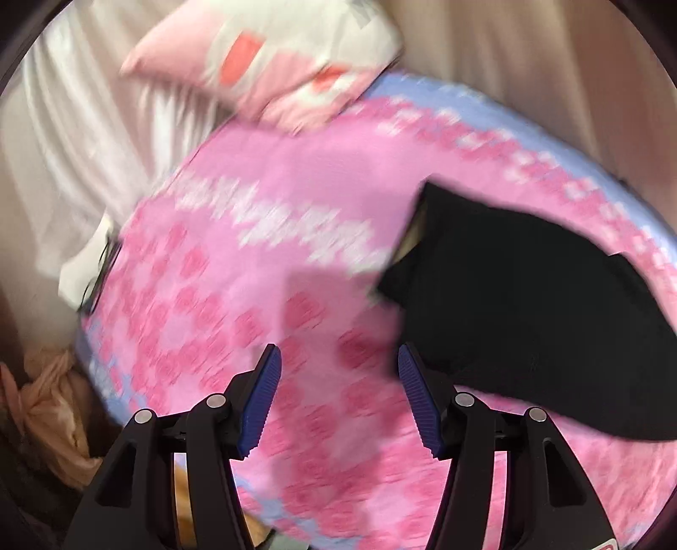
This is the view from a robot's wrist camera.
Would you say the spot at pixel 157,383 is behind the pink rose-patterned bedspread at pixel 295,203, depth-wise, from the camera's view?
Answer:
no
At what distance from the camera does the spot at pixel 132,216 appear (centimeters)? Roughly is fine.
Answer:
31
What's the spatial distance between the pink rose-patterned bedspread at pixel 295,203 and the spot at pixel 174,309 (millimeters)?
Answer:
173
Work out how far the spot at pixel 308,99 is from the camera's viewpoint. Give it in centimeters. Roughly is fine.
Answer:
31
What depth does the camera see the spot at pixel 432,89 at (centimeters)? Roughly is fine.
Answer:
38
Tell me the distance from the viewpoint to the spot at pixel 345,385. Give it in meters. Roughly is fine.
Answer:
0.19
